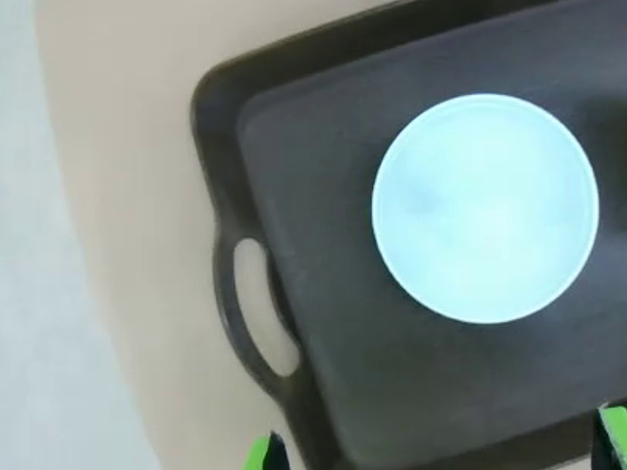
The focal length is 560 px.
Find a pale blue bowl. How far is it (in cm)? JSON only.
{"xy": [487, 198], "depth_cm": 31.3}
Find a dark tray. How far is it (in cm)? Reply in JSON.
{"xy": [414, 408], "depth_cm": 34.2}
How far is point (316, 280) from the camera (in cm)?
33.4
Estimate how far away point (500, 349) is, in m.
0.344
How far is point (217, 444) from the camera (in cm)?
33.6
